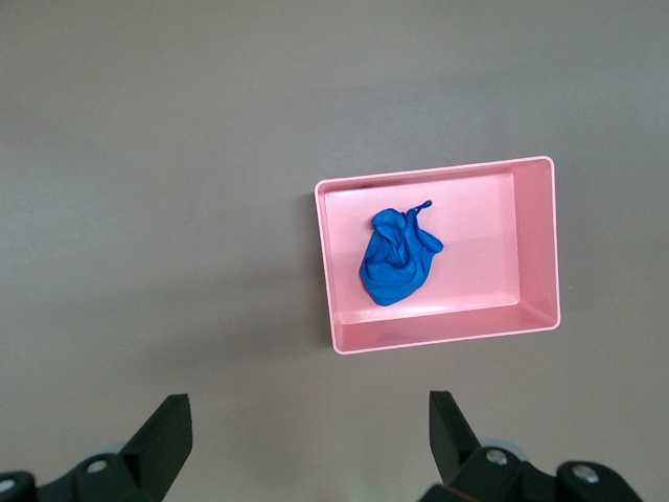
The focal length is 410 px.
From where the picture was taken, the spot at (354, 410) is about 67.8 cm away.
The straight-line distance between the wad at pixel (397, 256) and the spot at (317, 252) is 12.7 cm.
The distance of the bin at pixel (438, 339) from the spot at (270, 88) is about 44.8 cm.
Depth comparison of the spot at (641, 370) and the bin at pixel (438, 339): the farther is the spot at (641, 370).
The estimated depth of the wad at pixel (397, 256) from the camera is 61.2 cm.
